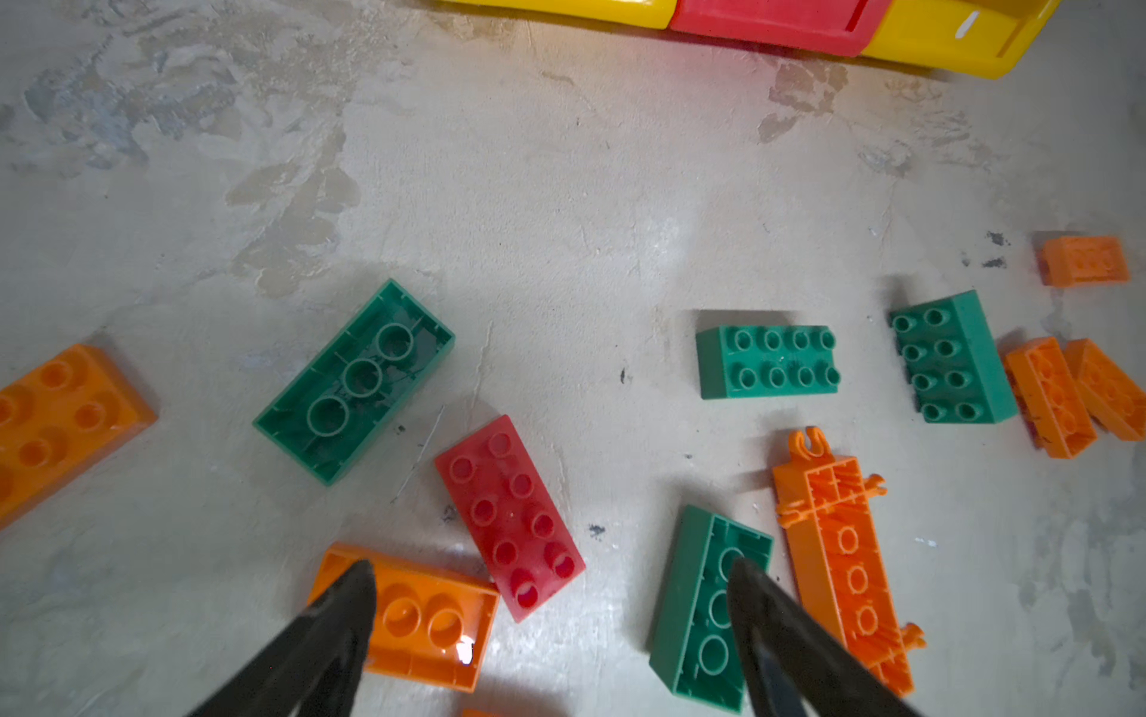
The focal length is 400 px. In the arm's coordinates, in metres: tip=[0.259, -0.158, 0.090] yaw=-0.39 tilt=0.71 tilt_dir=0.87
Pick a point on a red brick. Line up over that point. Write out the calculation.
Red brick: pixel (508, 515)
Where the gripper would land: (507, 524)
Offset right in the image ≈ 0.000 m
Offset up in the image ≈ 0.002 m
Image right, in the arm's axes = (cos(yaw), sin(yaw)) = (cos(-0.39), sin(-0.39)) = (0.925, -0.380)
Image up, in the arm's axes = (-sin(yaw), cos(yaw)) = (0.380, 0.925)
Move = offset right × image right + offset up × image up = 0.000 × (0.925, -0.380) + 0.002 × (0.380, 0.925) = (0.001, 0.002) m
Target = tip + move = (0.259, -0.158) + (0.001, 0.002) = (0.260, -0.156) m
Distance to move = √(0.001² + 0.002²) = 0.002 m
Lined up before the move (within 0.02 m)? 0.002 < 0.02, so yes
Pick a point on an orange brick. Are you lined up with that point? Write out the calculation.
Orange brick: pixel (434, 620)
Where the gripper would land: (507, 524)
Offset right in the image ≈ -0.025 m
Offset up in the image ≈ -0.032 m
Image right, in the arm's axes = (cos(yaw), sin(yaw)) = (cos(-0.39), sin(-0.39)) = (0.925, -0.380)
Image up, in the arm's axes = (-sin(yaw), cos(yaw)) = (0.380, 0.925)
Move = offset right × image right + offset up × image up = -0.025 × (0.925, -0.380) + (-0.032) × (0.380, 0.925) = (-0.035, -0.020) m
Target = tip + move = (0.259, -0.158) + (-0.035, -0.020) = (0.224, -0.178) m
Distance to move = √((-0.035)² + (-0.020)²) = 0.040 m
Lined up (within 0.02 m)? 0.040 ≥ 0.02, so no
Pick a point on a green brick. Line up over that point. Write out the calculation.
Green brick: pixel (700, 620)
Where the gripper would land: (507, 524)
Offset right in the image ≈ 0.080 m
Offset up in the image ≈ -0.040 m
Image right, in the arm's axes = (cos(yaw), sin(yaw)) = (cos(-0.39), sin(-0.39)) = (0.925, -0.380)
Image up, in the arm's axes = (-sin(yaw), cos(yaw)) = (0.380, 0.925)
Move = offset right × image right + offset up × image up = 0.080 × (0.925, -0.380) + (-0.040) × (0.380, 0.925) = (0.059, -0.067) m
Target = tip + move = (0.259, -0.158) + (0.059, -0.067) = (0.318, -0.225) m
Distance to move = √(0.059² + (-0.067)²) = 0.089 m
Lined up before the move (within 0.02 m)? 0.089 ≥ 0.02, so no
